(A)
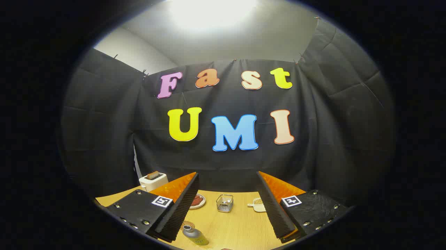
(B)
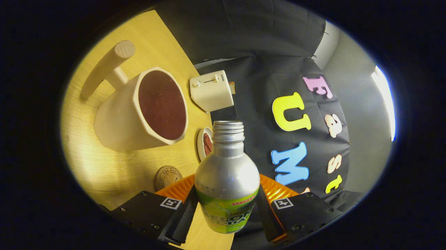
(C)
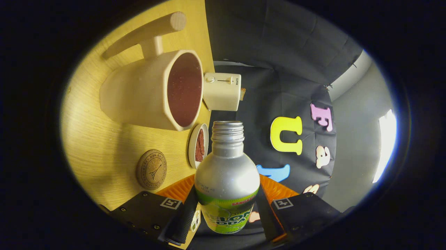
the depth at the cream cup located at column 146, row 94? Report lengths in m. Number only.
0.055
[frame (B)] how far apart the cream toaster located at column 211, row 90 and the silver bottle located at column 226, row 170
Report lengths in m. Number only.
0.371
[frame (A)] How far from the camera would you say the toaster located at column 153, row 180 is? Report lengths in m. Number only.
0.530
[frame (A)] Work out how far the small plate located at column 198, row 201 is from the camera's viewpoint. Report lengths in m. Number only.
0.514
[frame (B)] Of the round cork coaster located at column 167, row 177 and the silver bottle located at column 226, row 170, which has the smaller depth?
silver bottle
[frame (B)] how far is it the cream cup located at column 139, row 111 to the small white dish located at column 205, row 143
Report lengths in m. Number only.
0.327
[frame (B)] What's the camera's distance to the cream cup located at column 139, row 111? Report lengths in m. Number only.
0.057
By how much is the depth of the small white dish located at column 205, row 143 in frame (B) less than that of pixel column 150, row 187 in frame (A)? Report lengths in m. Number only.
0.114
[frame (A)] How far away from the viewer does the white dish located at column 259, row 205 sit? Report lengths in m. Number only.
0.471
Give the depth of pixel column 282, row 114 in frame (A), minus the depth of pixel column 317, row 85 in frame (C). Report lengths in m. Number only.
-0.142
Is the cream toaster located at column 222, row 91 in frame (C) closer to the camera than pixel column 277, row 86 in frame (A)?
yes
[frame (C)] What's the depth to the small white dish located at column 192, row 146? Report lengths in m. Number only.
0.330
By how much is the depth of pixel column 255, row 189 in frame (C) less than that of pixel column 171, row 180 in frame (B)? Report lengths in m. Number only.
0.088
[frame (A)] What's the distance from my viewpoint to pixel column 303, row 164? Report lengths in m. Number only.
0.707
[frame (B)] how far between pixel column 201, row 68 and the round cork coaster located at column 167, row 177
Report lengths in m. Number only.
1.009
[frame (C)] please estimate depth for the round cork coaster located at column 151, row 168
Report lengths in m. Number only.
0.162
